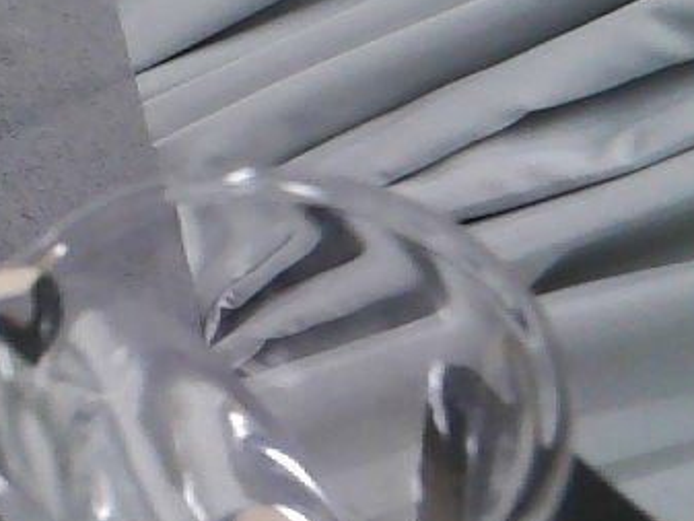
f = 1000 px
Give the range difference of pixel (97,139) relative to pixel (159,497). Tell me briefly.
From the viewpoint, pixel (97,139) is farther than pixel (159,497) by approximately 0.545 m.

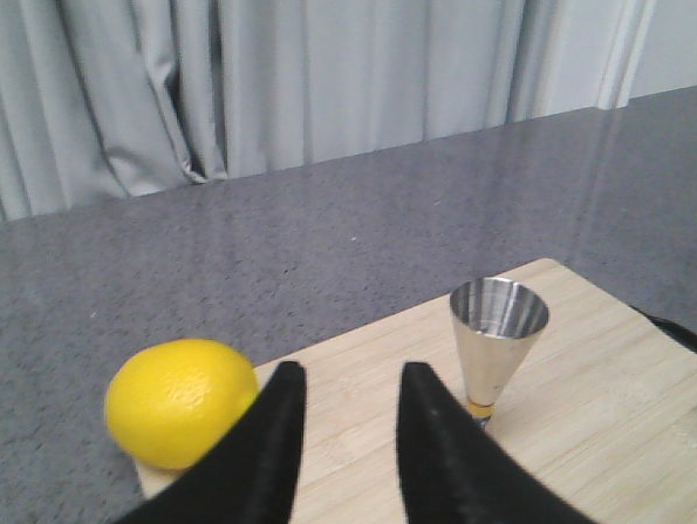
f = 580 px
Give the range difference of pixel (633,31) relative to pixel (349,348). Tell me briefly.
From the viewpoint, pixel (633,31) is farther than pixel (349,348) by approximately 0.473 m.

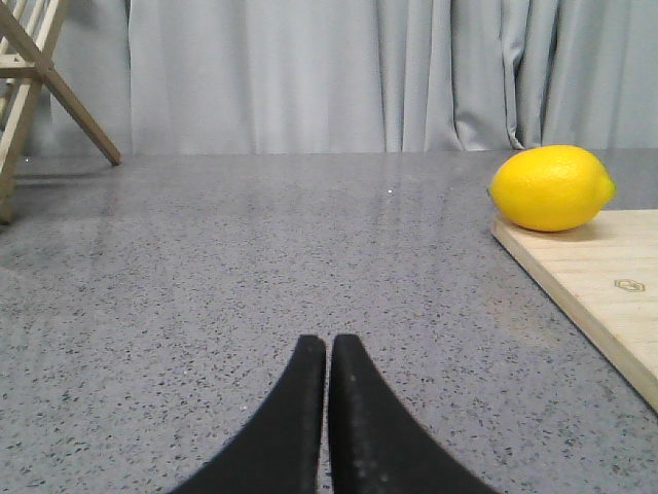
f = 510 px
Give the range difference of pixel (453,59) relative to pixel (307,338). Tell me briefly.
From the viewpoint, pixel (453,59) is farther than pixel (307,338) by approximately 0.634 m.

